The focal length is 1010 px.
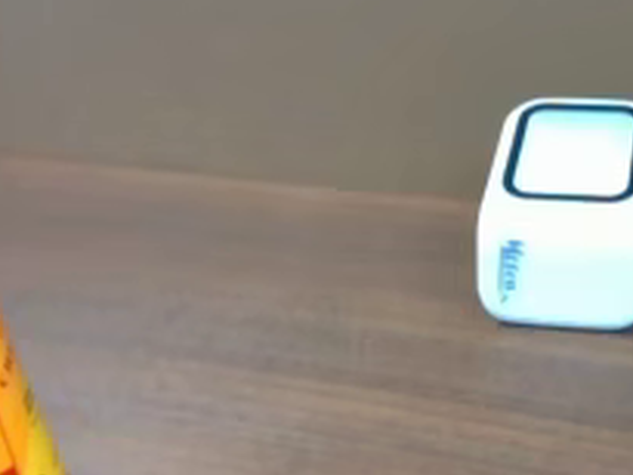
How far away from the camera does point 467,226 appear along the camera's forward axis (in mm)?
647

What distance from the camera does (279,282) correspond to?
1.979 feet

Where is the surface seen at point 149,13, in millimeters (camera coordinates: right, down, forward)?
(-113, -159, 750)

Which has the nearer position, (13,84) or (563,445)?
(563,445)

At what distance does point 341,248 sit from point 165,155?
0.712ft

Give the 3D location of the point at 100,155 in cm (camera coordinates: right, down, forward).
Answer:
(-16.2, -6.4, 83.2)

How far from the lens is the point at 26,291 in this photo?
25.03 inches

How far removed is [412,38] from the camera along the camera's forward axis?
658mm

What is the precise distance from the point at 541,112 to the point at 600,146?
0.05 metres

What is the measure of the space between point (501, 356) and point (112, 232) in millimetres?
309

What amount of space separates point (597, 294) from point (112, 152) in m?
0.45

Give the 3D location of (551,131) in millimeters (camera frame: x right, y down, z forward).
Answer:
(132, -60, 550)

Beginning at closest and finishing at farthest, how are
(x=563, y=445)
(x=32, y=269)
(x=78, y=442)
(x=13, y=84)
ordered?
(x=563, y=445), (x=78, y=442), (x=32, y=269), (x=13, y=84)

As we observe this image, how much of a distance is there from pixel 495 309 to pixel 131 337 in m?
0.20

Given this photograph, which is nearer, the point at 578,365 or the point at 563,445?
the point at 563,445

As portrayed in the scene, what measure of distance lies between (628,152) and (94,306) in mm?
314

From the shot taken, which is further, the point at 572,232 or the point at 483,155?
the point at 483,155

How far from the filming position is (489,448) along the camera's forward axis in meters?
0.43

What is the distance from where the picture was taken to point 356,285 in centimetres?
59.1

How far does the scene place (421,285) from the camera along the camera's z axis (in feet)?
1.90

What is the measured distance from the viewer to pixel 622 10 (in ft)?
1.91

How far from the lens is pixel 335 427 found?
0.46 metres

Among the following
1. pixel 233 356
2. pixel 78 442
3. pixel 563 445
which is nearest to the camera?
pixel 563 445
